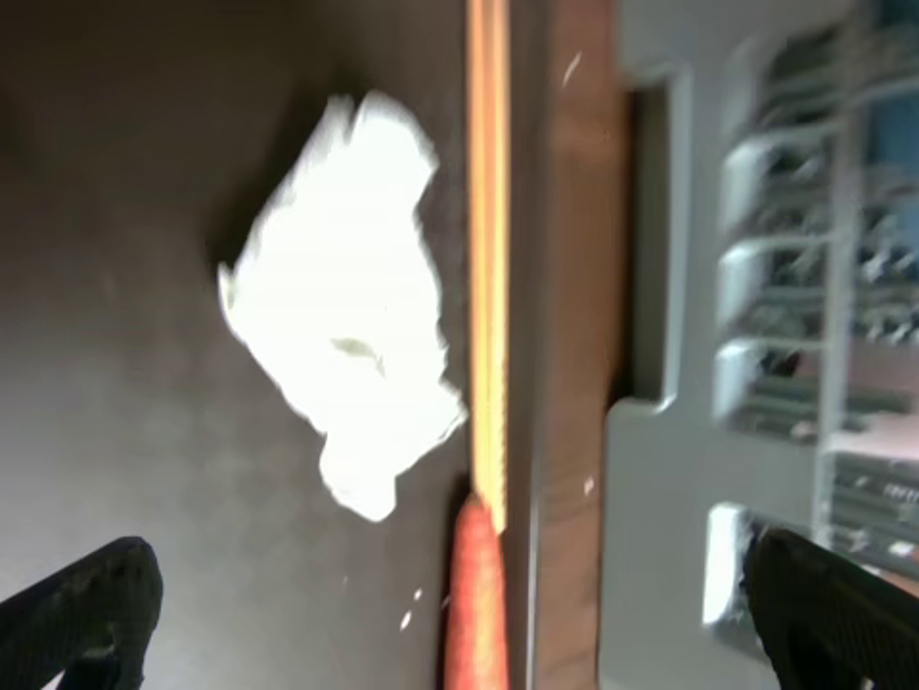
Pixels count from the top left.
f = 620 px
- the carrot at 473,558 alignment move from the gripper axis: Right by 8 millimeters / down by 109 millimeters.
